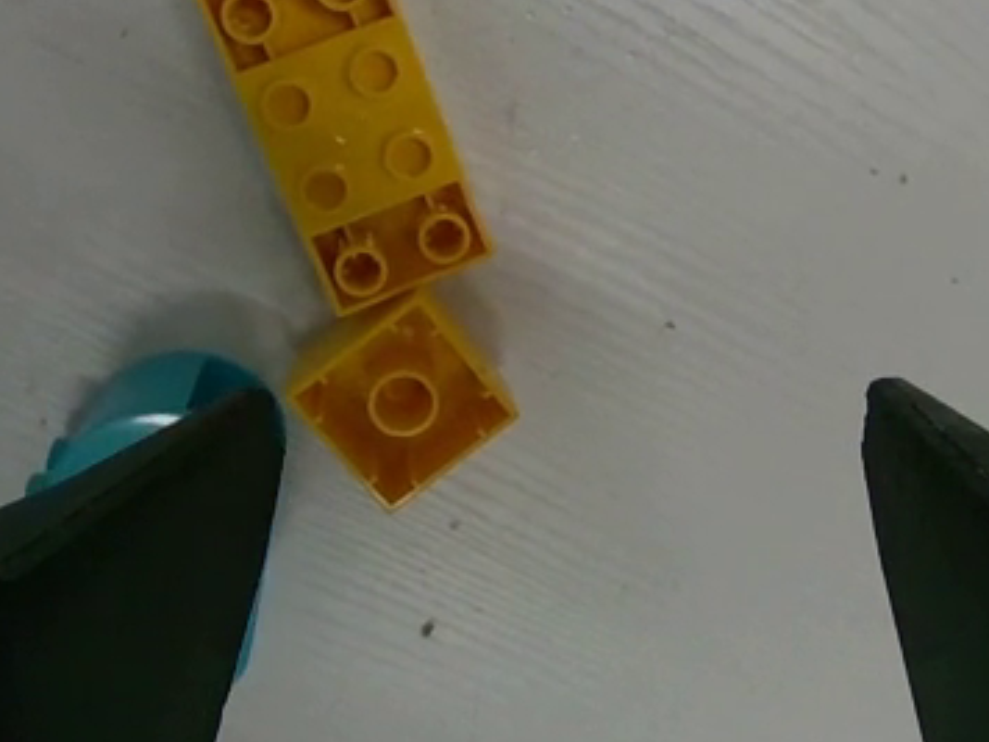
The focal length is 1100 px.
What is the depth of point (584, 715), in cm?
25.6
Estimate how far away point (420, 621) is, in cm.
24.0
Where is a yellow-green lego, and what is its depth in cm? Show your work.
Location: (320, 62)
Opposite edges: (266, 152), (428, 87)
Size in pixels = √((428 − 266)² + (152 − 87)²) = 175 px
True size ≈ 3.0 cm
Distance = focal length × true size / size in pixels = 1100 × 3.0 / 175 = 18.9 cm
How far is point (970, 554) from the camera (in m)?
0.105
